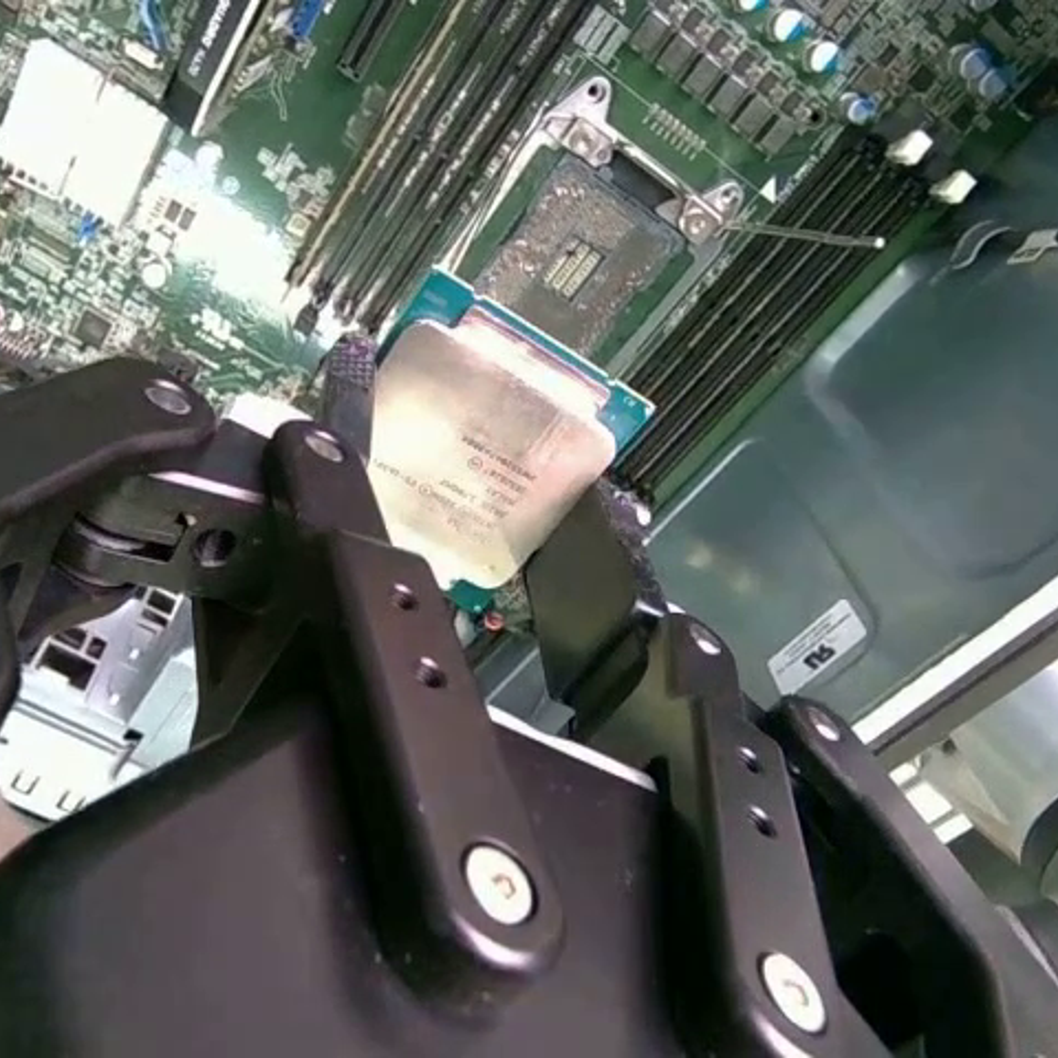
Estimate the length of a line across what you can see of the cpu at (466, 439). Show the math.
Physical size ≈ 4.1 cm
Endpoints: (376, 379), (570, 509)
Size in the image = √((570 − 376)² + (509 − 379)²) = 234 px
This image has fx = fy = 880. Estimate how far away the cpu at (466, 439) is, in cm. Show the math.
Depth = focal length × physical size / size in the image = 880 × 4.1 / 234 = 15.4 cm
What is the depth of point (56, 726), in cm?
31.9
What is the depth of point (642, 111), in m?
0.27
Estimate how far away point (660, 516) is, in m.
0.35
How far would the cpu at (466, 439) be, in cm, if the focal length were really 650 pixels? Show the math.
Depth = focal length × physical size / size in the image = 650 × 4.1 / 234 = 11.4 cm
